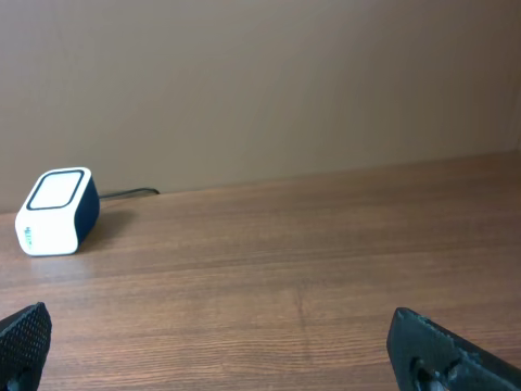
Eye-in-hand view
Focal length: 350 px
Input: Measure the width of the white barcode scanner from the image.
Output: The breadth of the white barcode scanner is about 11 centimetres.
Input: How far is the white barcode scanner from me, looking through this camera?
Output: In camera coordinates, the white barcode scanner has a depth of 48 centimetres.
